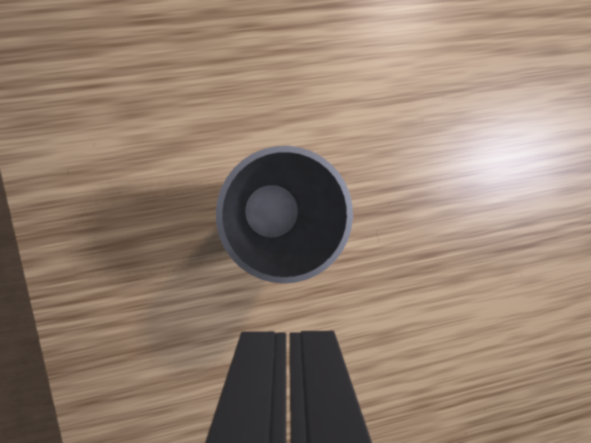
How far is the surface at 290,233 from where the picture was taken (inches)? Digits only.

10.0

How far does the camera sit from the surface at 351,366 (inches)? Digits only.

11.0

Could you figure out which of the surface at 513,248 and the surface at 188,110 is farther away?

surface at 513,248

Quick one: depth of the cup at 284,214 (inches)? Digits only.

10.3

